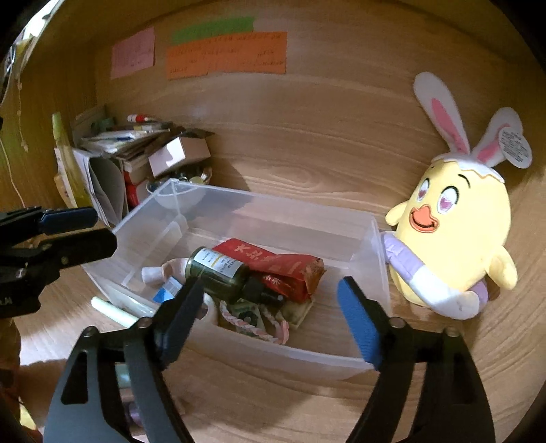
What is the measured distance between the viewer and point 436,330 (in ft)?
0.562

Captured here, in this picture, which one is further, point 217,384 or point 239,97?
point 239,97

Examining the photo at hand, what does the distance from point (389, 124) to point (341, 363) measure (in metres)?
0.268

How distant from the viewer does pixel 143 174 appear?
0.289 meters

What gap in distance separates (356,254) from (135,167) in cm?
33.9

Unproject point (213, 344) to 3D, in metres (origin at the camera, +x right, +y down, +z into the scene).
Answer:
(-0.044, 0.092, 0.143)

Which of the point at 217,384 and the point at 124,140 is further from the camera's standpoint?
the point at 124,140

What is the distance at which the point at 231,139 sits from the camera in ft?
0.999

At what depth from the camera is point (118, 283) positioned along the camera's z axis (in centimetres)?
17.8

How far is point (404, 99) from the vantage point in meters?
0.189

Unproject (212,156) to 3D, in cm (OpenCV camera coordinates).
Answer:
(-9.6, -11.8, 33.2)

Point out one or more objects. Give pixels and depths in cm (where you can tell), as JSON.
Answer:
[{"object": "small blue staple box", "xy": [167, 288], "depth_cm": 19.0}, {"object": "clear plastic bin", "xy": [273, 208]}, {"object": "dark green bottle", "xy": [218, 273], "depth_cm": 17.7}, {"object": "yellow bunny-eared plush", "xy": [450, 245]}, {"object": "red packet", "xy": [270, 264], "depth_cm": 21.5}, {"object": "pink braided cord", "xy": [256, 324]}]

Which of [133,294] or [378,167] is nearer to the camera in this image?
[133,294]

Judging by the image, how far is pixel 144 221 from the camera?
212 mm

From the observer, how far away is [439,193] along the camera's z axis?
0.511 feet

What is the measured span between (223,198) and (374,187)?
21.1cm

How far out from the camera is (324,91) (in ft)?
0.729

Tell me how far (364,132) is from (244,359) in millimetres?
294
